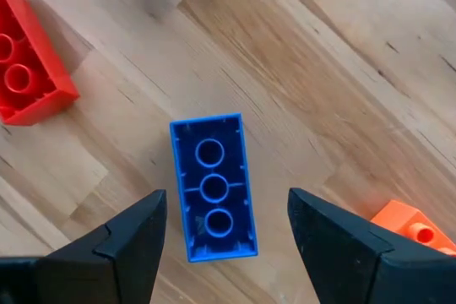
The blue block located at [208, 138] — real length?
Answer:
64 millimetres.
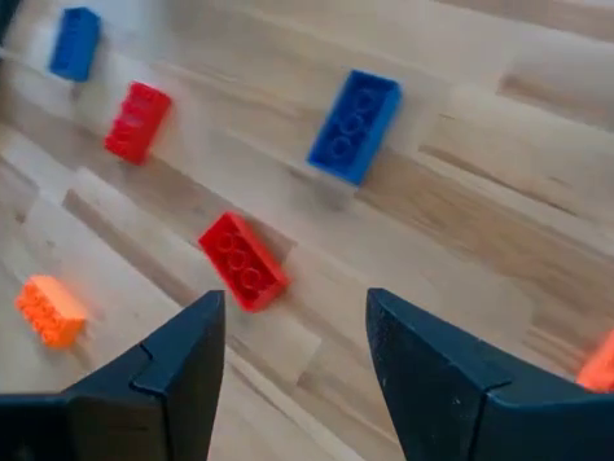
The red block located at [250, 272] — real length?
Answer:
65 millimetres.
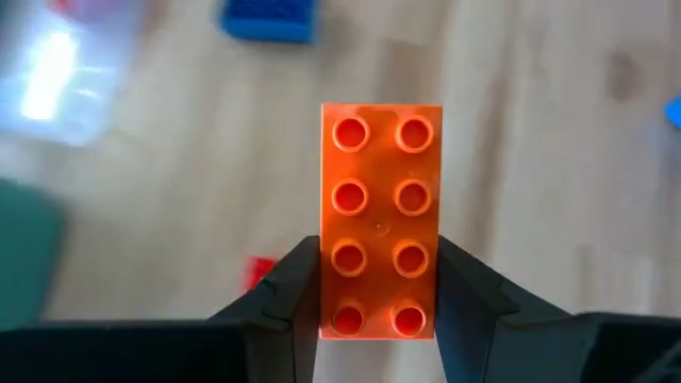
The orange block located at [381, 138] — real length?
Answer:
62 millimetres.
